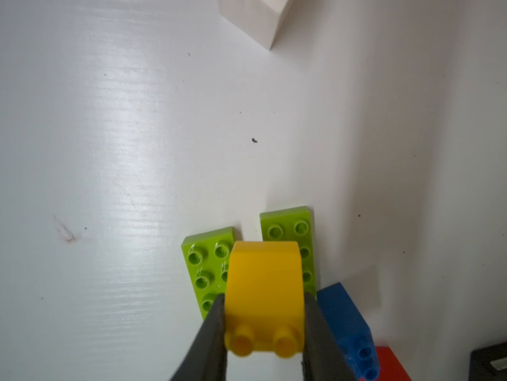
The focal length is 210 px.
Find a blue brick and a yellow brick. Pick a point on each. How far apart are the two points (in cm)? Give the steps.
Blue brick: at (346, 322), depth ≈ 12.8 cm
Yellow brick: at (264, 297), depth ≈ 8.6 cm
Offset in the image plane ≈ 6.1 cm
Depth offset = 12.8 − 8.6 = 4.2 cm
Distance = √(offset in the image plane² + depth offset²) = √(6.1² + 4.2²) = 7.4 cm
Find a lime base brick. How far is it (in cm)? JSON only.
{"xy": [207, 248], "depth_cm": 12.9}
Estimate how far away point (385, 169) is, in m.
0.14
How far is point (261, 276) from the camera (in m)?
0.09
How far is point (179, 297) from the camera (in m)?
0.14
